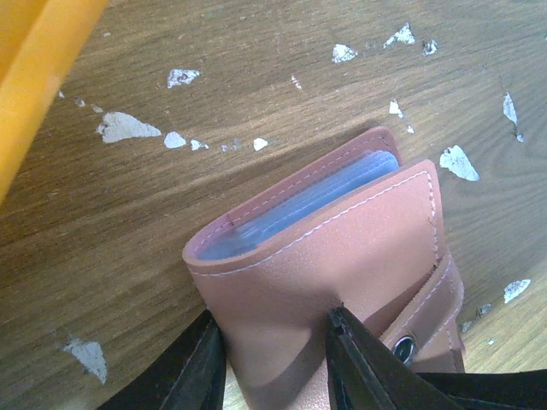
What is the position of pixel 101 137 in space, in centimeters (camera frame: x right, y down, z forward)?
(-4.1, -1.7, 8.0)

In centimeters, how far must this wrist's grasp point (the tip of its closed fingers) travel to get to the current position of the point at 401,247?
4.3

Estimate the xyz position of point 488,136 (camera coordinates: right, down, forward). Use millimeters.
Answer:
(85, -29, 131)

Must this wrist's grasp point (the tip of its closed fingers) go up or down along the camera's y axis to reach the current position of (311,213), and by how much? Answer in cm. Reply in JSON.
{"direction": "up", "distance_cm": 3.3}

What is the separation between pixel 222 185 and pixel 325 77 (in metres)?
0.045

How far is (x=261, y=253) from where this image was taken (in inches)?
2.99

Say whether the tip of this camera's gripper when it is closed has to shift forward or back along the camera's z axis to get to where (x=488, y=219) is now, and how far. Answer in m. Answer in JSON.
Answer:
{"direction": "forward", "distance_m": 0.042}

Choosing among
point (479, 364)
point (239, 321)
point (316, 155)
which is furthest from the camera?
point (479, 364)

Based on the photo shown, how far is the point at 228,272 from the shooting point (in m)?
0.074

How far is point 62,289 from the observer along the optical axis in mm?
81

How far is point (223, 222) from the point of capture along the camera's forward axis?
0.303ft

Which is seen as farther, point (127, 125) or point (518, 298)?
point (518, 298)

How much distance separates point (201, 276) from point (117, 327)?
3.2cm

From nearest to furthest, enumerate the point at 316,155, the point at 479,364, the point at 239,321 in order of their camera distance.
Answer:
the point at 239,321, the point at 316,155, the point at 479,364

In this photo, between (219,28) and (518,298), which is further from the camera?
(518,298)

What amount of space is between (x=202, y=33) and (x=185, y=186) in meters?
0.039

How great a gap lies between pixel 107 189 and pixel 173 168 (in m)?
0.017

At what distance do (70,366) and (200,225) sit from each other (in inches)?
1.88

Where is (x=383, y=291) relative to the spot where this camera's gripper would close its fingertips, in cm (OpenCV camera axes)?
(3.1, -1.0, 0.1)

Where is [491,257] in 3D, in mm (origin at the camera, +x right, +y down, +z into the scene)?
(93, 21, 141)

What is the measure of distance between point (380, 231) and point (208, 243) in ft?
0.152

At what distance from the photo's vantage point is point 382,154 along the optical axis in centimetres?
10.1

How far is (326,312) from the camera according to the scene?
3.48 inches

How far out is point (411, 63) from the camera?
0.367 ft

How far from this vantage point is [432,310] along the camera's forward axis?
0.102m

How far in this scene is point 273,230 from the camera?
84 millimetres

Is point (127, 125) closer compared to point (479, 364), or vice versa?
point (127, 125)
